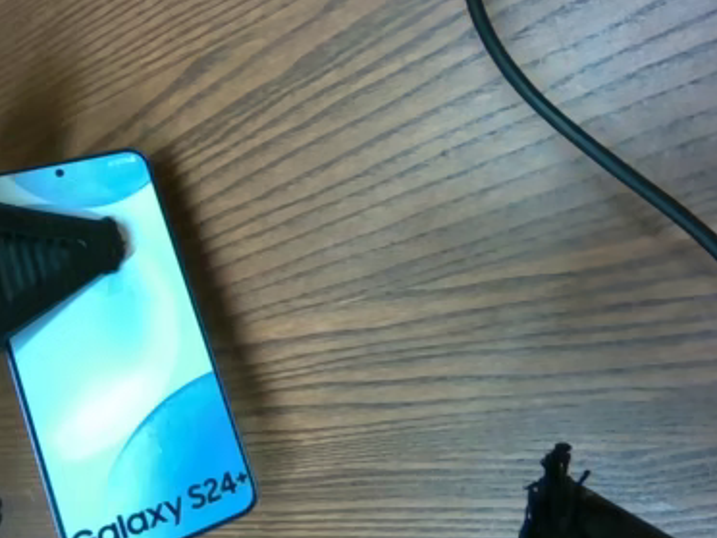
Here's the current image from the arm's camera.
What's the z-distance of point (6, 284) from the camera (inches)? Format: JSON -> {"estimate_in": 8.2}
In this picture, how far from the camera is point (716, 313) (inches)? Format: JSON -> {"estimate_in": 8.7}
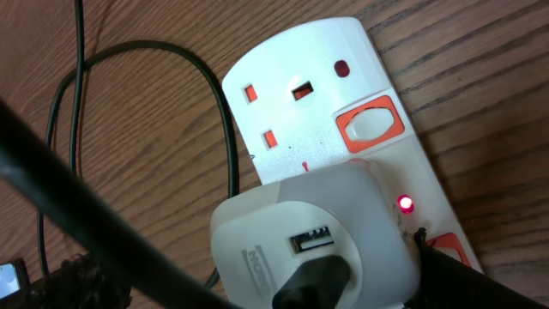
What's the z-distance of point (246, 226) from the camera (inches)? Format: JSON -> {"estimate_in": 3.5}
In this picture, how far from the camera is point (289, 43) (inches)? Format: JSON -> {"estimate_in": 4.4}
